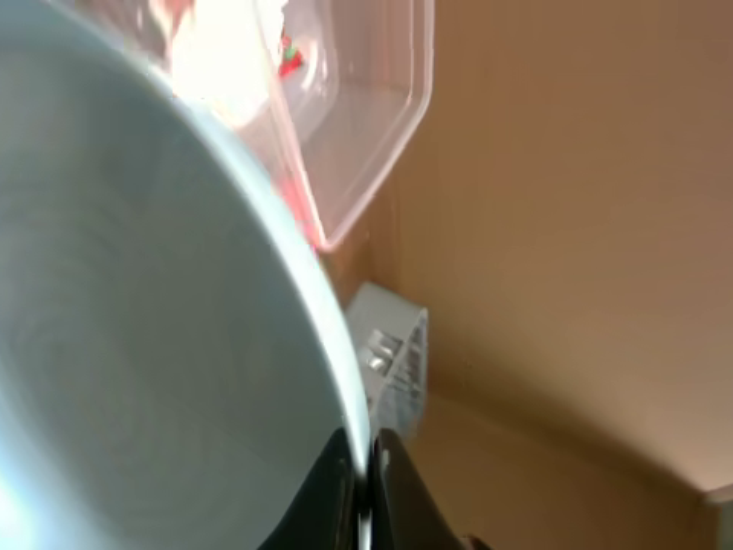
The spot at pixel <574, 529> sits 0.929 metres from the camera.
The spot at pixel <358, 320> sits 0.704 metres from the camera.
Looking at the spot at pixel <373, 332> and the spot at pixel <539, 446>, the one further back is the spot at pixel <539, 446>.
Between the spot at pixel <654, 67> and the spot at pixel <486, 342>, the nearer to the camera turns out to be the spot at pixel <654, 67>.
